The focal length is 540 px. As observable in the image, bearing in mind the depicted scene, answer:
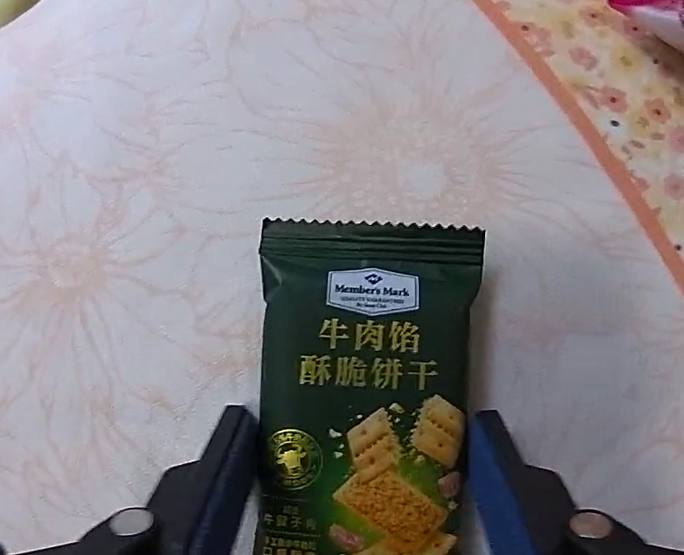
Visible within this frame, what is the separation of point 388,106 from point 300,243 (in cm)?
4.6

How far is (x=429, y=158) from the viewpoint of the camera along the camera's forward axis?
129 mm

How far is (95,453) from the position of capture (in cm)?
11.7

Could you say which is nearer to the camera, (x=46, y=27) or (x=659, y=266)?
(x=659, y=266)

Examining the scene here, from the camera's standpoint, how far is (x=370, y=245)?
0.114m

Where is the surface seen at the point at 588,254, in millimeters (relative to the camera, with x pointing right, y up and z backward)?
(61, 6, -123)

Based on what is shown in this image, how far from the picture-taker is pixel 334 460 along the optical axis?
0.105m

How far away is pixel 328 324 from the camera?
4.35 inches

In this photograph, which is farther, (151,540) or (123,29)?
(123,29)

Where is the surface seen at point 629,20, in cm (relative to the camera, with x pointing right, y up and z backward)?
(8.9, 8.1, -13.7)

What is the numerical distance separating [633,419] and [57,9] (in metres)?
0.212

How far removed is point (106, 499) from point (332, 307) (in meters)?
0.074

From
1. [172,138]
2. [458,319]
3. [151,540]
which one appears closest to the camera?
[151,540]

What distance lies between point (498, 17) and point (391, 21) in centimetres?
3.1

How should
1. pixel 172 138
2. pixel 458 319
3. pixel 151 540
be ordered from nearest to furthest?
pixel 151 540
pixel 458 319
pixel 172 138

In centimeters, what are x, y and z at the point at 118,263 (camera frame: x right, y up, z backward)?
(-5.6, 0.4, -12.7)

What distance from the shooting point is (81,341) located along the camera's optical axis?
123mm

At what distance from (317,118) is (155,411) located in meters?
0.082

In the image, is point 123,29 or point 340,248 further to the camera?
point 123,29

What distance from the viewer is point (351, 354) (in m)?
0.109

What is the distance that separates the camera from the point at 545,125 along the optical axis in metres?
0.131

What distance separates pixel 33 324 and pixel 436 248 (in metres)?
0.103

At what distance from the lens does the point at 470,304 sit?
0.111 metres
